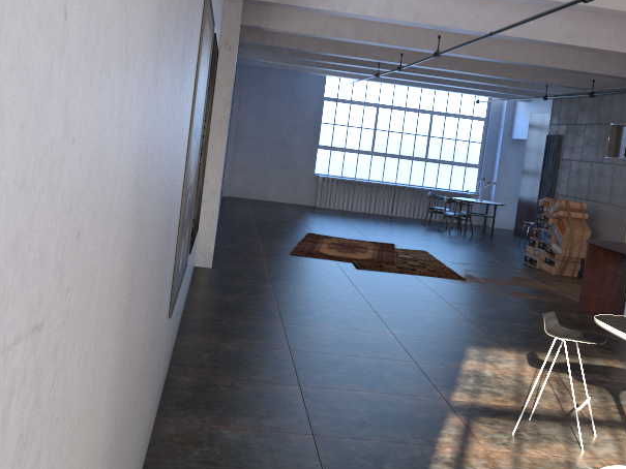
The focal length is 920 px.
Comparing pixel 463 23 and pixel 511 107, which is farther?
pixel 511 107

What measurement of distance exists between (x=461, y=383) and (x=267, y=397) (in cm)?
184

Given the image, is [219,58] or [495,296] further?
[495,296]

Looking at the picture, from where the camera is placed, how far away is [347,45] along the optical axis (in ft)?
56.8

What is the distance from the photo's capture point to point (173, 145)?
165 inches

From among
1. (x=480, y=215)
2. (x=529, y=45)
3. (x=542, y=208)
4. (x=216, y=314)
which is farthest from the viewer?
(x=480, y=215)

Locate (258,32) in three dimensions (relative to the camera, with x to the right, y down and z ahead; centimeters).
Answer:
(-103, -381, 1715)

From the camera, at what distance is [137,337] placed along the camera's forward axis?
3374 mm

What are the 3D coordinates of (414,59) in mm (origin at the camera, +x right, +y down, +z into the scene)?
(1946, -3371, 17463)

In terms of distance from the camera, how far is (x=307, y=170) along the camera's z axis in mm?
24923

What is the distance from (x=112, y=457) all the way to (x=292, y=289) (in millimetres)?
8084

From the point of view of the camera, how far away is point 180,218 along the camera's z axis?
577 cm

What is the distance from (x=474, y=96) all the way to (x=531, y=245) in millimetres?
8883

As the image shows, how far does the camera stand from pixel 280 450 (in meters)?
5.37

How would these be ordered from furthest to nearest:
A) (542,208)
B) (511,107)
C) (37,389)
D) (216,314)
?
(511,107)
(542,208)
(216,314)
(37,389)

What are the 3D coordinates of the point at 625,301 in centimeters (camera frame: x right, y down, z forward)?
(416, 89, 1212)

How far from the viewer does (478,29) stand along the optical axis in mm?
11778

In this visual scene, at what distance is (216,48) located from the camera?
998 cm

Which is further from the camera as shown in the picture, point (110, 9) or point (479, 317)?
point (479, 317)

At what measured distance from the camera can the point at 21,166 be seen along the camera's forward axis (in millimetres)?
1126

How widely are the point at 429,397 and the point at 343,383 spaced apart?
2.18 ft

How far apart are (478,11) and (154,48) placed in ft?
31.8

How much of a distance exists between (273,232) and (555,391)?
32.6ft
